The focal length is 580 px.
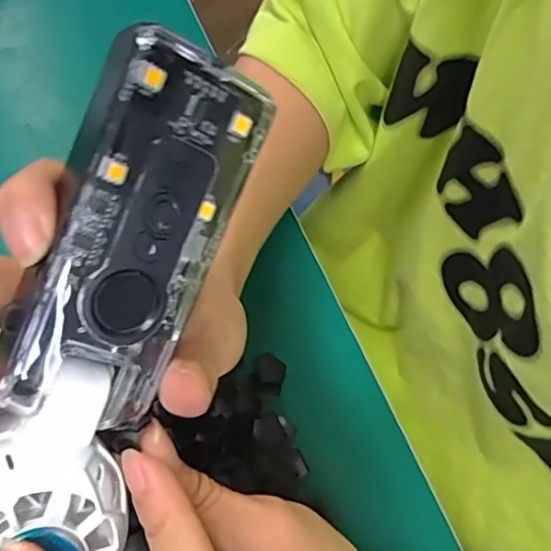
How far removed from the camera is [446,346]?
414mm

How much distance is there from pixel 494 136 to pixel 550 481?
0.20 meters

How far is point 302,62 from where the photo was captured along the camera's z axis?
354 mm

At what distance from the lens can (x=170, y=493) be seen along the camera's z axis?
0.522 feet

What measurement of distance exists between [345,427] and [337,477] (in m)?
0.03

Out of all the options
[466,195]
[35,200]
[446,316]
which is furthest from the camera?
[446,316]

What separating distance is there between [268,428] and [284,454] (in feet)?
0.05

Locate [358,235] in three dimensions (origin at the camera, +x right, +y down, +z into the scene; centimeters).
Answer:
(6.8, -3.3, 49.6)

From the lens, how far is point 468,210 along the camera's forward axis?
342 mm

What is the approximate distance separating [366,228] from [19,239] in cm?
37.4

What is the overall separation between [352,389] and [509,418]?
0.313ft

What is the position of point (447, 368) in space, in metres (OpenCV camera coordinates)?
(0.120, 0.066, 0.425)

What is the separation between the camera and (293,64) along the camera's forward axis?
35.2cm

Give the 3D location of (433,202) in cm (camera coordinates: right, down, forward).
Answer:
(9.5, -4.4, 36.7)

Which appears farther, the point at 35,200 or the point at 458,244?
the point at 458,244

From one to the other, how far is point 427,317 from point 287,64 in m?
0.20

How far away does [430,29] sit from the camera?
1.018ft

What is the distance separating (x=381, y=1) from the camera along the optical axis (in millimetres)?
321

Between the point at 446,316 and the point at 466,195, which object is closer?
the point at 466,195

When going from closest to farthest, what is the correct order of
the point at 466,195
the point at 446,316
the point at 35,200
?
the point at 35,200 → the point at 466,195 → the point at 446,316

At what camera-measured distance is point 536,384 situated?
0.975 ft

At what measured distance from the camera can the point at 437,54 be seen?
31.9cm

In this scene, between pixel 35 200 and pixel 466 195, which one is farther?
pixel 466 195
